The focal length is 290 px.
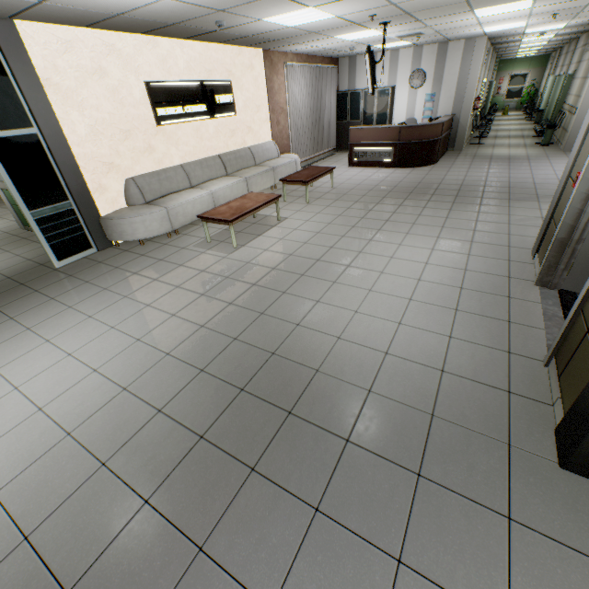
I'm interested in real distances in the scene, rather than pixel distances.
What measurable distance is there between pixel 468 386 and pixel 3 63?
6890 mm

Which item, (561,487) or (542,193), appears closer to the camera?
(561,487)

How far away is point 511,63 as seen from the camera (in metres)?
21.6

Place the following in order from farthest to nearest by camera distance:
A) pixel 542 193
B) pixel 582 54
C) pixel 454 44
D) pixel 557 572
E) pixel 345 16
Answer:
pixel 582 54
pixel 454 44
pixel 542 193
pixel 345 16
pixel 557 572

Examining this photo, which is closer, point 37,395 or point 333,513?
point 333,513

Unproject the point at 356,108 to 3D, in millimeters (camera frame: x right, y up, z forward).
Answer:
(2457, 7371, 11648)

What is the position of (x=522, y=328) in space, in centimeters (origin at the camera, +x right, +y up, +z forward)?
(233, -34, 301)

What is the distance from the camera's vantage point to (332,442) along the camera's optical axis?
2.17 meters

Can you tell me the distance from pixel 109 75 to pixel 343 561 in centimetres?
718

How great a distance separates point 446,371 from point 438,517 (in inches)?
47.3

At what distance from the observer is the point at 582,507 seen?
1.73 meters

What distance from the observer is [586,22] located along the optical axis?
8445 mm

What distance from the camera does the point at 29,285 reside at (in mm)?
4625

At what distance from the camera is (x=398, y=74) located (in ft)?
35.7

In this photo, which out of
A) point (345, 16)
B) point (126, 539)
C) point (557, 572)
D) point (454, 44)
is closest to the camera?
point (557, 572)

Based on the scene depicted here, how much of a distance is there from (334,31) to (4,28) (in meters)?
5.92

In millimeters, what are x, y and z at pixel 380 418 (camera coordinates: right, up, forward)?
(673, -968, 2303)

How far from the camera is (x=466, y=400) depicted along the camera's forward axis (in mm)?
2373

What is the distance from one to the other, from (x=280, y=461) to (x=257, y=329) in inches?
59.2

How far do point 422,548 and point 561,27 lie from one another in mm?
13989

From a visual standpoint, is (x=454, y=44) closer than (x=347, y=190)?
No

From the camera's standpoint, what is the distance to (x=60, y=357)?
10.4 ft

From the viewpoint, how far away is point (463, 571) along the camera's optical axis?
155cm
